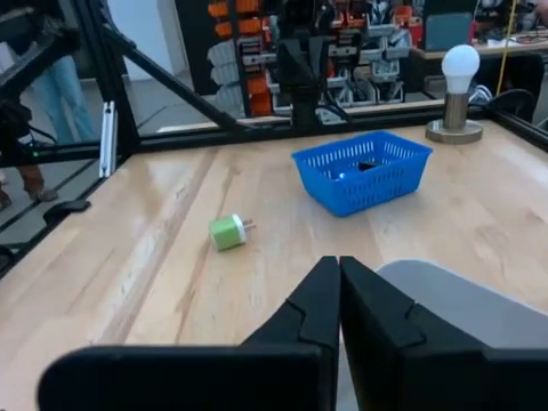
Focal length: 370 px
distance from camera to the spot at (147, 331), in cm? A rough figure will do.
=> 33
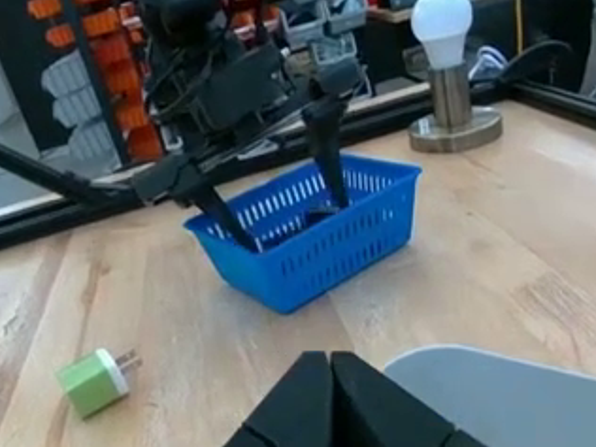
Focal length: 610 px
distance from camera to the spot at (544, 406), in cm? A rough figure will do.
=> 20
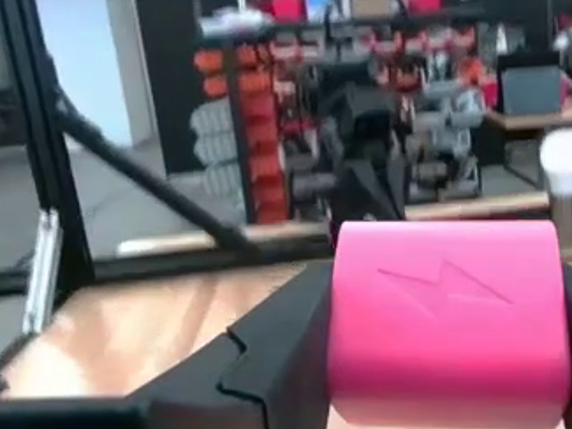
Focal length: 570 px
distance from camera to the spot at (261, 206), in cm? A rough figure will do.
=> 273
